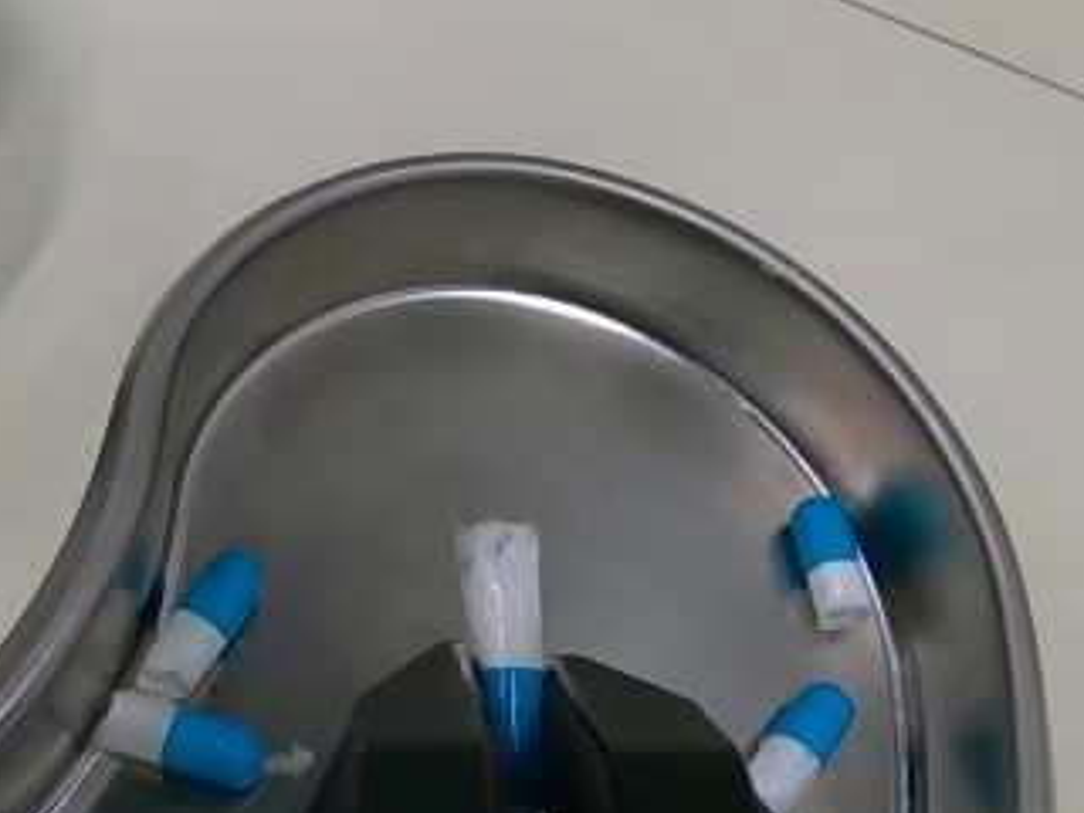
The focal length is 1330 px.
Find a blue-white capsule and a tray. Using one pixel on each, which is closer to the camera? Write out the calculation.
Blue-white capsule: pixel (221, 597), depth ≈ 15.4 cm
Tray: pixel (431, 343), depth ≈ 18.2 cm
Comparison: 15.4 < 18.2
Closer to the camera: blue-white capsule
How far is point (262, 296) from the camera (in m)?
0.168
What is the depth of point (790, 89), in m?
0.232
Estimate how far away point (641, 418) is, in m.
0.184
